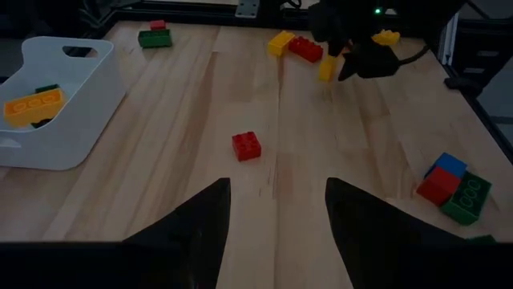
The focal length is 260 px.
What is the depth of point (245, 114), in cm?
41.8
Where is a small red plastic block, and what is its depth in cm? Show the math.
Pixel: (244, 143)
Opposite edges: (243, 133), (249, 158)
Size in the image = sqrt((249 - 243)^2 + (158 - 133)^2) = 26 px
Real size ≈ 3.6 cm
Distance from the camera = focal length * real size / size in the image = 260 * 3.6 / 26 = 36.0 cm
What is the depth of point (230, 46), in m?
0.554
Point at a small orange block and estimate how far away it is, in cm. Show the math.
Pixel: (36, 107)
Opposite edges: (30, 96), (38, 122)
Size in the image = sqrt((38 - 30)^2 + (122 - 96)^2) = 27 px
Real size ≈ 3.7 cm
Distance from the camera = focal length * real size / size in the image = 260 * 3.7 / 27 = 35.6 cm
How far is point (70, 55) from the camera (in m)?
0.429
